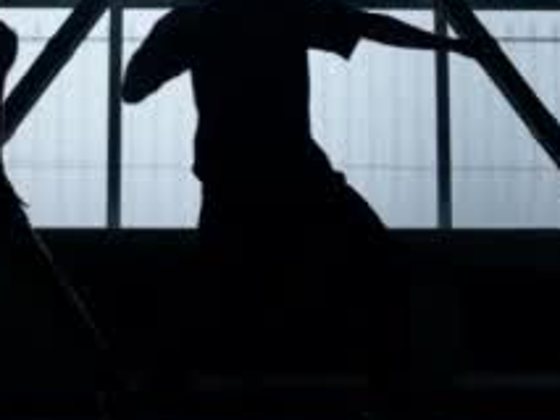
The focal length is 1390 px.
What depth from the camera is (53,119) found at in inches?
234

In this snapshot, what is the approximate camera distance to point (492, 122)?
5968 millimetres

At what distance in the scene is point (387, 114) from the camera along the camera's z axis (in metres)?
6.00

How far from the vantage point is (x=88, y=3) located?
568 centimetres

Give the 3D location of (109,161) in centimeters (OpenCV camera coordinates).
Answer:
(-73, -21, 592)

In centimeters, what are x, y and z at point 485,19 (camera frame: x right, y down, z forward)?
(91, -84, 610)

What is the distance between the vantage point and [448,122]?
5962mm

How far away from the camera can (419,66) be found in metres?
6.02

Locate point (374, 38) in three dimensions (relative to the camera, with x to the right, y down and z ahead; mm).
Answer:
(232, -422, 3378)

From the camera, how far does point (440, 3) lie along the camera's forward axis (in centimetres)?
574

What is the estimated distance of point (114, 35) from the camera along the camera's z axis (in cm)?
596

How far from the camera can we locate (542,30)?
6103 millimetres
